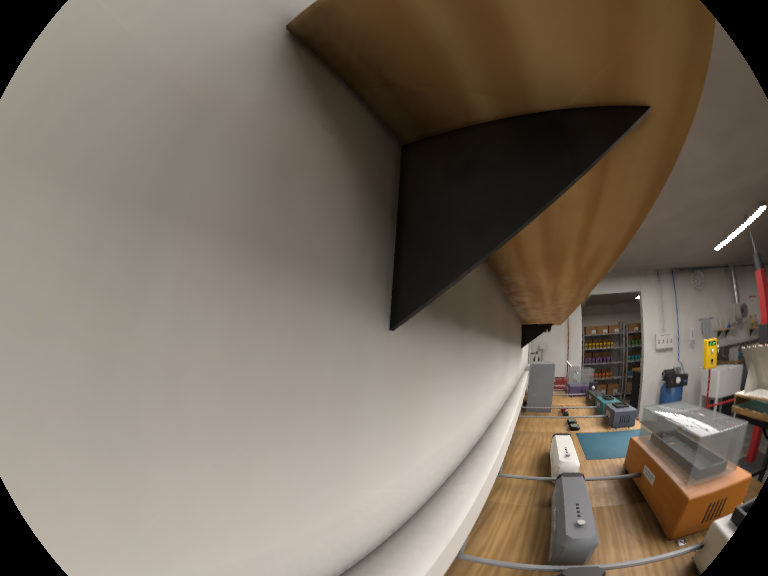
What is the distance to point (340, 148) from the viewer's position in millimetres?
97

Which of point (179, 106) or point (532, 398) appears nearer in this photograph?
point (179, 106)

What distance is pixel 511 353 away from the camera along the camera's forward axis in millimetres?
625

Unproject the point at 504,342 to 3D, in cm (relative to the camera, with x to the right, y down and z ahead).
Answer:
(24.9, 11.3, 48.5)

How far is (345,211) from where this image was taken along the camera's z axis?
9.9cm

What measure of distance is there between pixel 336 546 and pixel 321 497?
0.123 feet

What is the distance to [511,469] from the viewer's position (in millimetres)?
586

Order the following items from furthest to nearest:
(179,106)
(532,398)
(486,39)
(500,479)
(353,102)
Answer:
(532,398) > (500,479) > (353,102) > (486,39) > (179,106)

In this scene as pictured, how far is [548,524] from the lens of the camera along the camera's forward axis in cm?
28.8

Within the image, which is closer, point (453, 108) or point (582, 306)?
point (453, 108)

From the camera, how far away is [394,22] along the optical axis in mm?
65

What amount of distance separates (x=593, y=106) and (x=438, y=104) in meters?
0.09

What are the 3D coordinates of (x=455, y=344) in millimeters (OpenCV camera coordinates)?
(59, 46, 203)

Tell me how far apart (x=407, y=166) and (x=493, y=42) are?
0.09 meters

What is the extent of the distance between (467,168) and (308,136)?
0.08 metres

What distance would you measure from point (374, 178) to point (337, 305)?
2.58 inches

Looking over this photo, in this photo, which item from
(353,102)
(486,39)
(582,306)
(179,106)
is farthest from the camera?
(582,306)

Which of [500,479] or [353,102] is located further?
[500,479]

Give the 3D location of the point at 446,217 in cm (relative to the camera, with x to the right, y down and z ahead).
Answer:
(3.0, -3.3, 11.7)

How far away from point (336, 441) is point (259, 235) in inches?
3.06

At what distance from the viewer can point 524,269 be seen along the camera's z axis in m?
0.35

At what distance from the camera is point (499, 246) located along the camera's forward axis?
0.10 m

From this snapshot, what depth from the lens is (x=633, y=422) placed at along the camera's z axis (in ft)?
2.15
